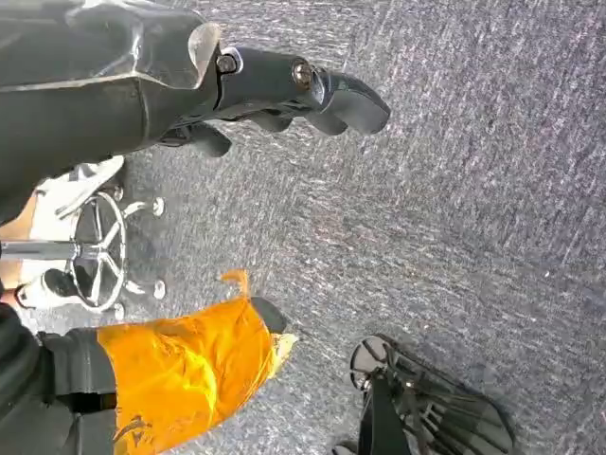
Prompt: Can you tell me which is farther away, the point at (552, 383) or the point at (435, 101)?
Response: point at (435, 101)

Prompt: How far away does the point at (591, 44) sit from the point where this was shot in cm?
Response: 44.8

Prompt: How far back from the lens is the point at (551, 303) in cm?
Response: 46.1

